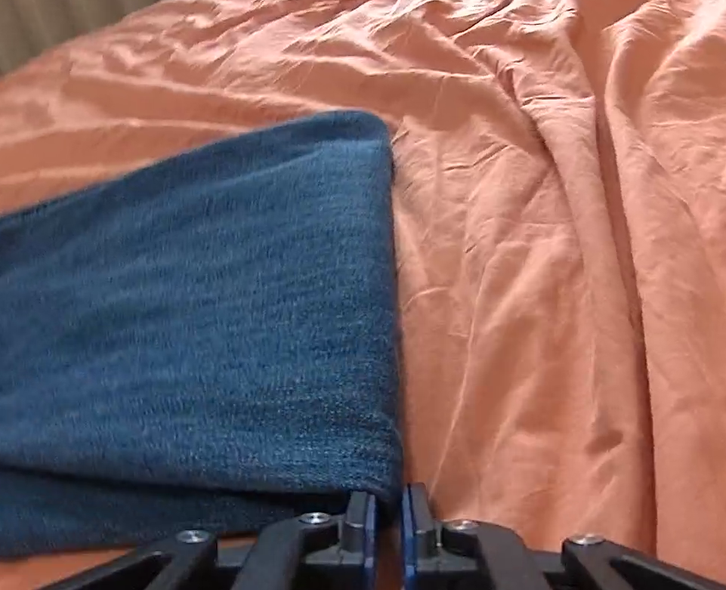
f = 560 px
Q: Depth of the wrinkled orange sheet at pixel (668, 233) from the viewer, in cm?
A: 17.5 cm.
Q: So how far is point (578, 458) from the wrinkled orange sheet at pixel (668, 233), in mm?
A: 93 mm.
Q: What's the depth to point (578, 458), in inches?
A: 5.2 in.
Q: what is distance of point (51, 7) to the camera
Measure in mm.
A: 1290 mm.
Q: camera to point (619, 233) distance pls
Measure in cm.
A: 18.7 cm.
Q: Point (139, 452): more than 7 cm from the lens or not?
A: Yes.
